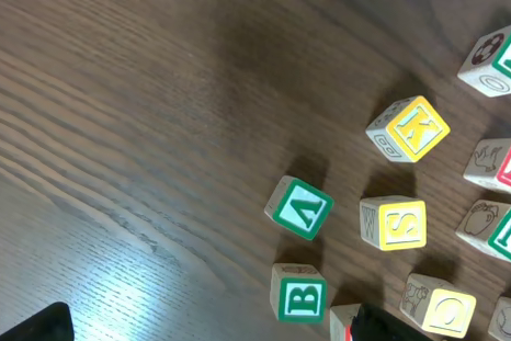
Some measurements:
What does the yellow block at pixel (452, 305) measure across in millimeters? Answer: roughly 30 mm
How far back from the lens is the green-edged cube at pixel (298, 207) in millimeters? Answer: roughly 223 mm
